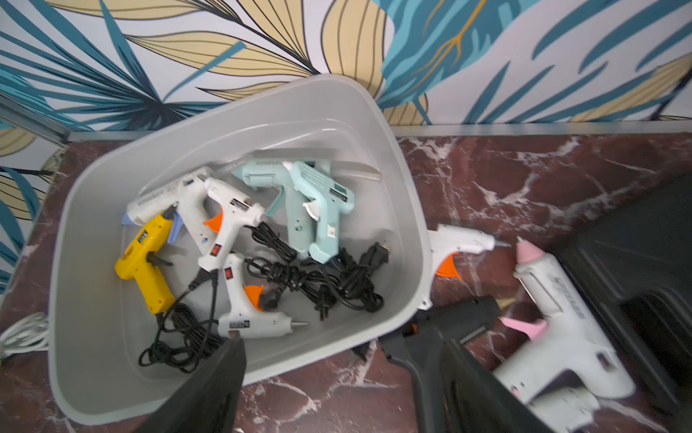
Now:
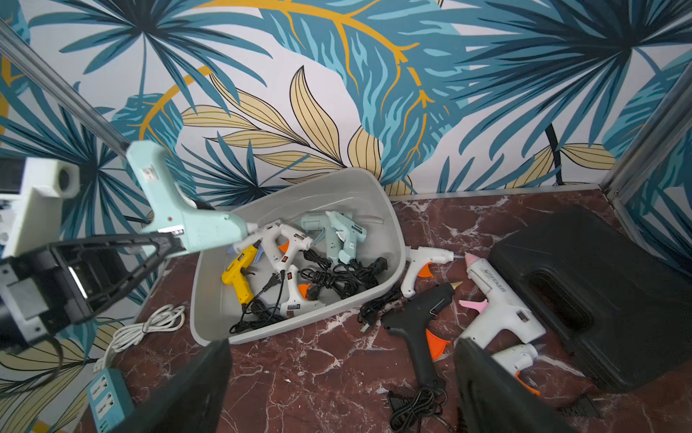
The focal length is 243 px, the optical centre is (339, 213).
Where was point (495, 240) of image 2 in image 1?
[554, 214]
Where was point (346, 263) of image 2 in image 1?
[323, 262]
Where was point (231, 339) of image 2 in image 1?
[126, 413]
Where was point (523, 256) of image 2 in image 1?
[625, 264]
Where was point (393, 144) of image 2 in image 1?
[415, 29]
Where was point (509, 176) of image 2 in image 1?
[589, 102]
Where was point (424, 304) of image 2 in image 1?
[450, 330]
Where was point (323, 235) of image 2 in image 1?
[282, 200]
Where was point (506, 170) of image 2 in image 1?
[593, 92]
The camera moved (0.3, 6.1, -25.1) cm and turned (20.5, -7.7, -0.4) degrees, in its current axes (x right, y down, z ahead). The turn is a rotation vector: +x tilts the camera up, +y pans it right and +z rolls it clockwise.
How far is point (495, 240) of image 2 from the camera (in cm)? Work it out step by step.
Match in image 1: (554, 214)
Lens distortion: small
Corrected for the turn = (554, 214) rotated by (-20.5, 7.7, 0.4) degrees = (641, 315)
Parallax in x = 641 - 495 = 146 px
Pixels from centre = 641 - 339 = 302 px
Depth = (focal length · move right - pixels from centre · move ahead) / parallax = (243 · 0.3 - 302 · (-25.1)) / 146 = (72.9 - (-7580.2)) / 146 = 7653.1 / 146 = 52.4 cm
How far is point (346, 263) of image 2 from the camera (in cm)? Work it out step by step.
Match in image 1: (323, 262)
Lens distortion: small
Corrected for the turn = (323, 262) rotated by (-20.5, 7.7, 0.4) degrees = (355, 364)
Parallax in y = 364 - 263 = 101 px
Pixels from centre = 364 - 213 = 151 px
Depth = (focal length · move down - pixels from centre · move ahead) / parallax = (243 · 6.1 - 151 · (-25.1)) / 101 = (1482.3 - (-3790.1)) / 101 = 5272.4 / 101 = 52.2 cm
